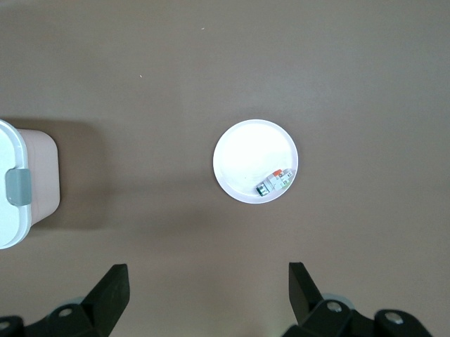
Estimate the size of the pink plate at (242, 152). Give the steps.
True size ≈ 18.6 cm
Edges: (213, 161), (298, 161)
Size in the image = 298 - 213 = 85 px
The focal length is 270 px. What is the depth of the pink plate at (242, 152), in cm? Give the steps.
Distance = focal length * true size / size in the image = 270 * 18.6 / 85 = 59.1 cm
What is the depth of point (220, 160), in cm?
60.1
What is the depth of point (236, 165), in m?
0.605
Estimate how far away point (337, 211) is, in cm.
61.8
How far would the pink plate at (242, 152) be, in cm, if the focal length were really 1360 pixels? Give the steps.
Distance = focal length * true size / size in the image = 1360 * 18.6 / 85 = 297.6 cm
